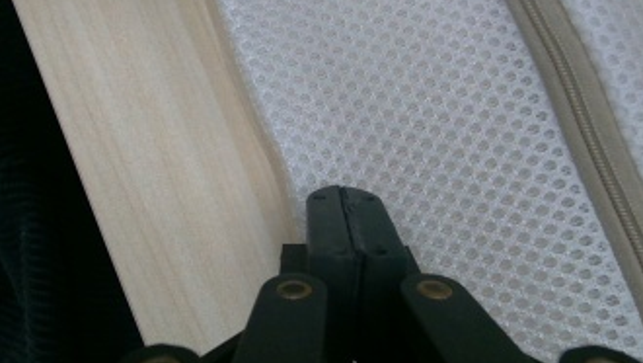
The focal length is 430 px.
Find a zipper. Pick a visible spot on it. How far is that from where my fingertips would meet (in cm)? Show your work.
Where the fingertips would meet: at (336, 221), depth ≈ 11.2 cm
Zipper: at (591, 149), depth ≈ 10.9 cm
Ahead = object depth - fingertip depth = 10.9 - 11.2 = -0.3 cm
Right of the fingertips ≈ 6.6 cm
Down from the fingertips ≈ -1.9 cm
Total distance = √(ahead² + right² + down²) = √((-0.3)² + 6.6² + (-1.9)²) = 6.9 cm
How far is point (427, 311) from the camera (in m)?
0.060
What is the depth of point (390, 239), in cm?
7.3
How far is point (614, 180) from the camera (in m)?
0.108
